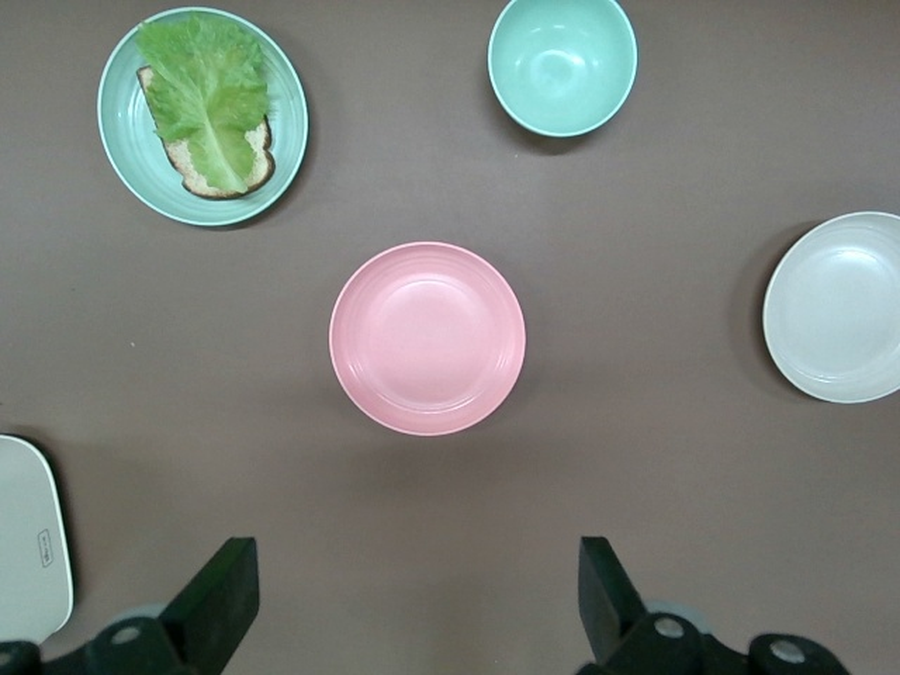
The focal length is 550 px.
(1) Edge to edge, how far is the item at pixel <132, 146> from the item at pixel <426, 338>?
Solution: 10.8 cm
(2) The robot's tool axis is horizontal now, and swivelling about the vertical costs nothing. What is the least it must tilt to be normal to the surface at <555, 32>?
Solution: 69 degrees
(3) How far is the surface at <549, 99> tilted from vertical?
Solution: 82 degrees
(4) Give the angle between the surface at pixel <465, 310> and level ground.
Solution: 2 degrees
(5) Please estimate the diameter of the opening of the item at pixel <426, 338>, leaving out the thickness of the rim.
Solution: 18.5 cm
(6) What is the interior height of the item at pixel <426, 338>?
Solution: 2.1 cm
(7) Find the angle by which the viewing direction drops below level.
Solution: 82 degrees
